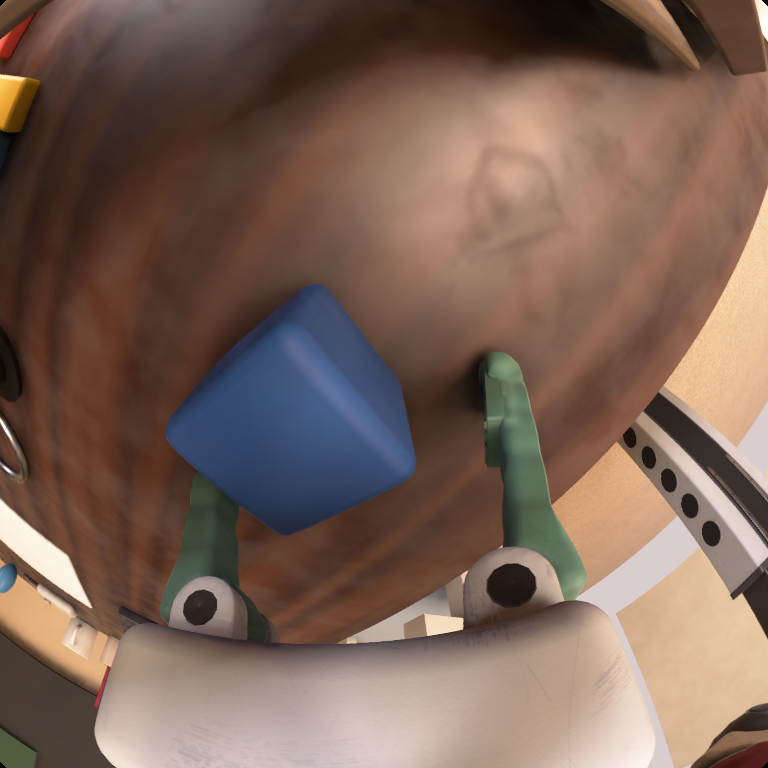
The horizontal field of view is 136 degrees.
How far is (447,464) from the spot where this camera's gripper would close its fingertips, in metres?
0.06

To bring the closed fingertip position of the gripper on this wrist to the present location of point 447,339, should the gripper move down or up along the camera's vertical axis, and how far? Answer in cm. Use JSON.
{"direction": "up", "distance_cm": 2.7}

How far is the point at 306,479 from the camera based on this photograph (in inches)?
3.20

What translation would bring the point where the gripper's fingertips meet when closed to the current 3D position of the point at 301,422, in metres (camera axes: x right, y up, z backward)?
(-0.008, 0.001, 0.062)

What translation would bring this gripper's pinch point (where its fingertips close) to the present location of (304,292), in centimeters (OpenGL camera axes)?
(-1.3, 3.8, 4.2)

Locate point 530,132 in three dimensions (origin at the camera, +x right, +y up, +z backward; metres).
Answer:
(0.054, 0.093, -0.086)

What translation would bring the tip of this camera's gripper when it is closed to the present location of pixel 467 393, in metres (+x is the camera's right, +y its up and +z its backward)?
(0.046, 0.006, -0.001)

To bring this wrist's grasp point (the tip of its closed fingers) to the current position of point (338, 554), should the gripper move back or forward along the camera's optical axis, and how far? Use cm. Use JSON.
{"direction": "forward", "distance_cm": 5.3}

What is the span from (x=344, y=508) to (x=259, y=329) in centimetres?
5.6

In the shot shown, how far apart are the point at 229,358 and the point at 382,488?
0.05 meters

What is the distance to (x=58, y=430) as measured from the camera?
0.443 feet

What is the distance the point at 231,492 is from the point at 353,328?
6.5cm

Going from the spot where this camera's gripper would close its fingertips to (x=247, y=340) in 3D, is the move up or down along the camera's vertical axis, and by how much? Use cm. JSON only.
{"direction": "up", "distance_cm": 2.2}

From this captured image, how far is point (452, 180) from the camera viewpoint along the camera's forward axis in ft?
0.31

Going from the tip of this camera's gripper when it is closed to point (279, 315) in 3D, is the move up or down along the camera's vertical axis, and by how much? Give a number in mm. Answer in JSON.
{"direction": "up", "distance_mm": 26}

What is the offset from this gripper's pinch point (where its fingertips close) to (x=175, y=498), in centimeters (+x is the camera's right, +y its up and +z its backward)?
(-11.6, -6.0, -2.6)

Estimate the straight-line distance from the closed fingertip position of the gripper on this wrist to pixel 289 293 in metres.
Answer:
0.05

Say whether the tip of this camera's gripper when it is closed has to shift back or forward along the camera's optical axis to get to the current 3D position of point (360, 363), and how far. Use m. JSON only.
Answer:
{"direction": "back", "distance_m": 0.045}

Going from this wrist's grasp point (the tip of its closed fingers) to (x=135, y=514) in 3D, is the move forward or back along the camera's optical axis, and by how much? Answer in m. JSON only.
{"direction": "forward", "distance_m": 0.035}

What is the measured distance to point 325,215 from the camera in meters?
0.10
